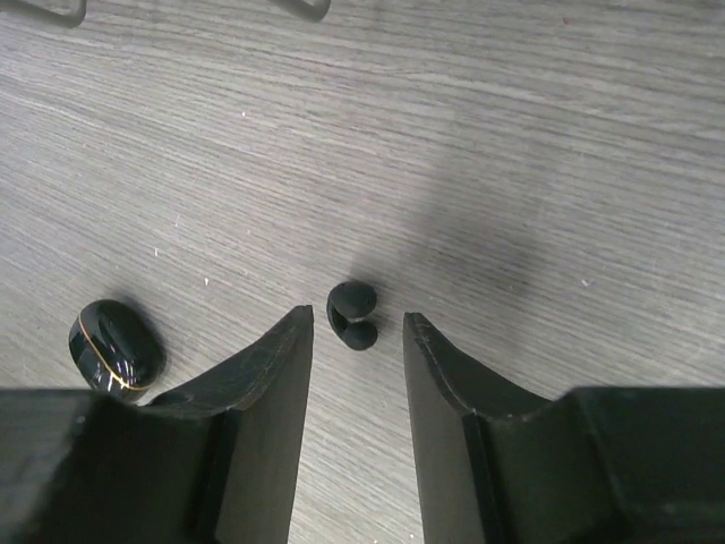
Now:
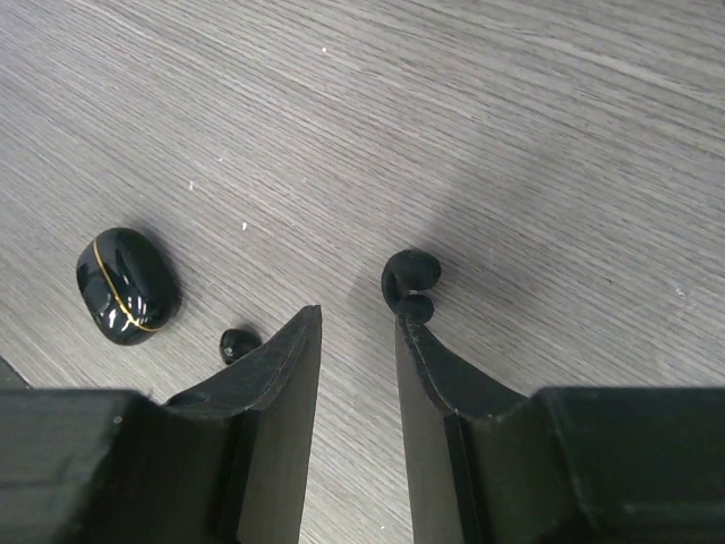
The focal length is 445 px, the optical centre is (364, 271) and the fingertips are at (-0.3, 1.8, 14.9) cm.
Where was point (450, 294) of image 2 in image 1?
[389, 315]
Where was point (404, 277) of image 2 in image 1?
[344, 307]
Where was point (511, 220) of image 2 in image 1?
[428, 240]
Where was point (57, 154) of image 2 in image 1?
[41, 241]
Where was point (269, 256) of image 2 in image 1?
[232, 305]
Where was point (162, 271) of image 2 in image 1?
[145, 333]
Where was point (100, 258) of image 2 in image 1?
[85, 331]
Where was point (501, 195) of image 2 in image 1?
[416, 219]
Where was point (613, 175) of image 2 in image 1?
[506, 185]
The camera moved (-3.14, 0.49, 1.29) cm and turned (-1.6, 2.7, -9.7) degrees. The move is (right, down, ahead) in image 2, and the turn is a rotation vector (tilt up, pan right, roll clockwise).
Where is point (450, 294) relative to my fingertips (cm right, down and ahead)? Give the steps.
Same point in image 1: (389, 315)
Lens distortion: small
With the camera's turn undone = (389, 315) rotated by (1.6, -2.7, 9.7) degrees = (361, 304)
Disparity in x = 361 - 450 = -89 px
Pixels from centre = 361 - 364 = -3 px
Depth = (focal length · move right - pixels from centre · move ahead) / disparity = (445 · (-3.14) - (-3) · 1.29) / (-89) = (-1397.3 - (-3.87)) / (-89) = -1393.43 / (-89) = 15.7 cm
Right of the camera = (x - centre x) · depth / focal length = (450 - 364) · 15.7 / 445 = 3.0 cm
Down from the camera = (y - centre y) · depth / focal length = (294 - 271) · 15.7 / 445 = 0.8 cm
Offset = (right, down, depth) - fingertips = (3.0, 0.8, 15.7) - (-0.3, 1.8, 14.9) = (3.3, -1.0, 0.8) cm
Between the fingers? maybe
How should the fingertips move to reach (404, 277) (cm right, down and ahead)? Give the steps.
Same point in image 1: (344, 307)
Lens distortion: small
With the camera's turn undone = (344, 307) rotated by (1.6, -2.7, 9.7) degrees = (318, 289)
Disparity in x = 318 - 404 = -86 px
Pixels from centre = 318 - 364 = -46 px
Depth = (focal length · move right - pixels from centre · move ahead) / disparity = (445 · (-3.14) - (-46) · 1.29) / (-86) = (-1397.3 - (-59.34)) / (-86) = -1337.96 / (-86) = 15.6 cm
Right of the camera = (x - centre x) · depth / focal length = (404 - 364) · 15.6 / 445 = 1.4 cm
Down from the camera = (y - centre y) · depth / focal length = (277 - 271) · 15.6 / 445 = 0.2 cm
Offset = (right, down, depth) - fingertips = (1.4, 0.2, 15.6) - (-0.3, 1.8, 14.9) = (1.7, -1.6, 0.7) cm
Between the fingers? no
